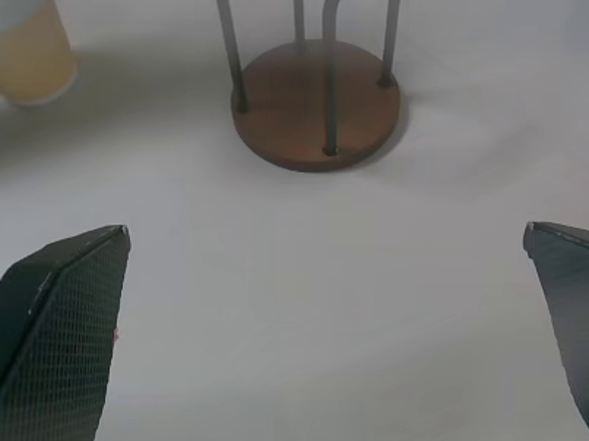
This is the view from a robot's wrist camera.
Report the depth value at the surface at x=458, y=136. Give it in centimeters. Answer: 34.3
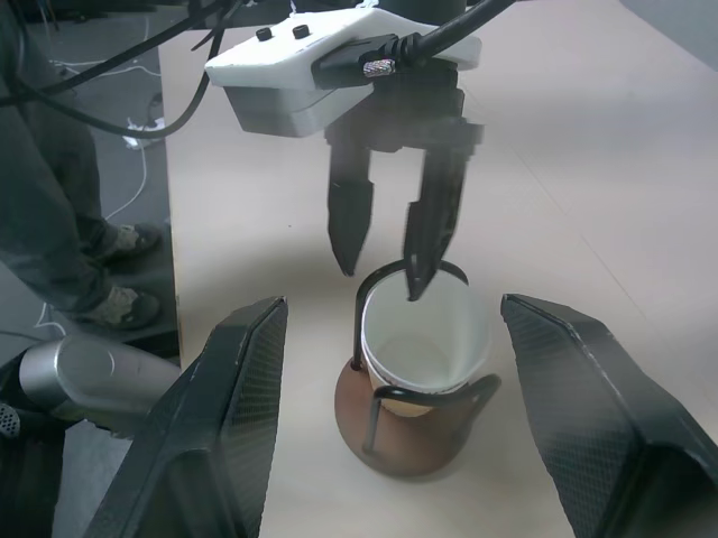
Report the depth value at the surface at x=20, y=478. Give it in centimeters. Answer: 35.8
